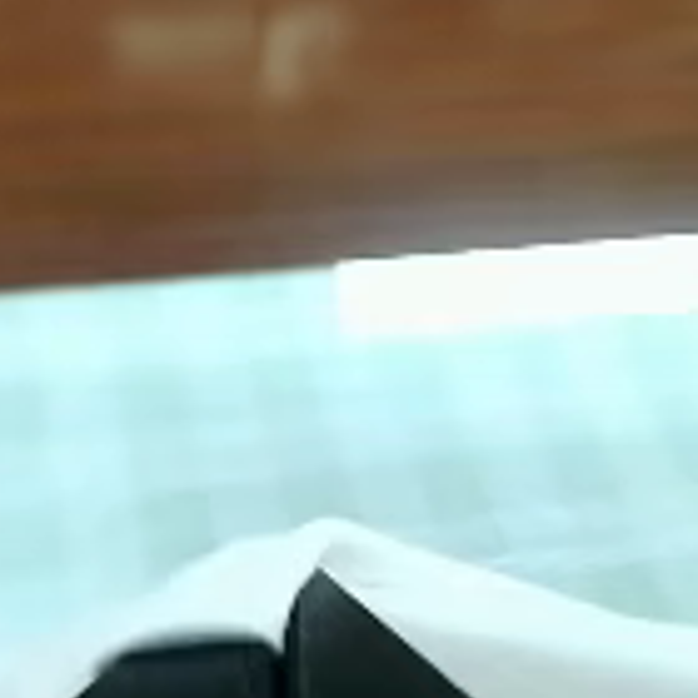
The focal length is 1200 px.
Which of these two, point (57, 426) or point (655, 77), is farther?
point (655, 77)

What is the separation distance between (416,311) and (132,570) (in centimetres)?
22.8

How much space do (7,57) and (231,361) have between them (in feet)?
0.66

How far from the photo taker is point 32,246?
67.7 centimetres

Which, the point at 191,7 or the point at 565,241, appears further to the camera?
the point at 565,241

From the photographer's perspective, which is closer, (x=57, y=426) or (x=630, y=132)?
(x=57, y=426)

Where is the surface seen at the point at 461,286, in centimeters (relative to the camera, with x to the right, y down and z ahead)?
(6.6, -3.7, 71.5)

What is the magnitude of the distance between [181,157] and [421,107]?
0.14m

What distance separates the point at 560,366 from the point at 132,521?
0.869 ft

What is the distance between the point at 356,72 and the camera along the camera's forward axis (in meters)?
0.69

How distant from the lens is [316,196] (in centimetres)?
73.0

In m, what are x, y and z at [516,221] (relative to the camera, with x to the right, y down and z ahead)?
(0.103, -0.079, 0.753)

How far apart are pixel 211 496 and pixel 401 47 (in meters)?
0.27

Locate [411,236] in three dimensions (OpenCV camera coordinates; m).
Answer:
(0.037, -0.067, 0.730)

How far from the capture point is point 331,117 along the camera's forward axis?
27.65 inches

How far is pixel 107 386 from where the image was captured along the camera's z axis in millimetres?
634

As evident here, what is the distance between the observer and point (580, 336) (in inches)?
28.12

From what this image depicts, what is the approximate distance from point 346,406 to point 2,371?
185 millimetres

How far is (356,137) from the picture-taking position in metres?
0.71

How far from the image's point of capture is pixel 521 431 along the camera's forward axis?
0.67m

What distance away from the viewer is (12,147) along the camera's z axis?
26.27 inches
